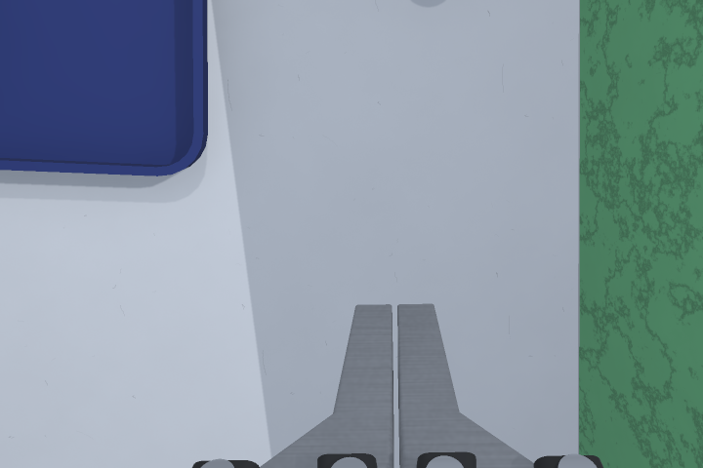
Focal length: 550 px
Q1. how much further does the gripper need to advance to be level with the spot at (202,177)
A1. Approx. 20.3cm.

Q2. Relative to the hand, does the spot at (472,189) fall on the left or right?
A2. Hmm, right.

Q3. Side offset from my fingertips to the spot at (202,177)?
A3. It comes to 10.6cm left.

